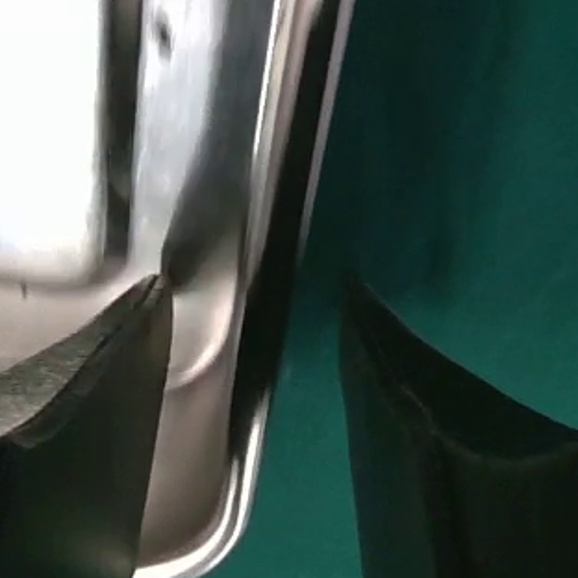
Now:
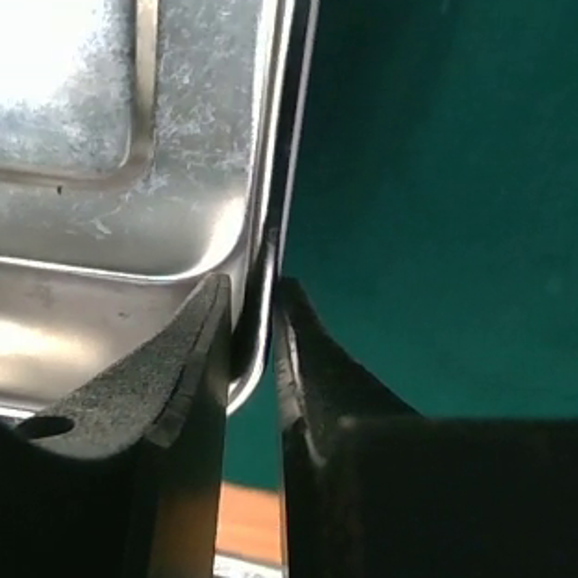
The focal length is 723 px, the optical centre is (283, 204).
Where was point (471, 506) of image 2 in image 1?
on the gripper
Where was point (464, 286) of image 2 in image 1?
out of view
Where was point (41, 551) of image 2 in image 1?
on the gripper
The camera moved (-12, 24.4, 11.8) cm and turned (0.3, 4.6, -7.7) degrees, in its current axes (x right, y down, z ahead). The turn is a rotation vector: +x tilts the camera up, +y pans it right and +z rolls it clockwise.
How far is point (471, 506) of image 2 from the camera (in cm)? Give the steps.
Same point in image 1: it moves with the camera, so can't triangulate
Depth by eye ≈ 3.2 cm
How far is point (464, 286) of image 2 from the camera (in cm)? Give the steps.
Same point in image 1: out of view, so can't triangulate
Depth by eye ≈ 18.0 cm
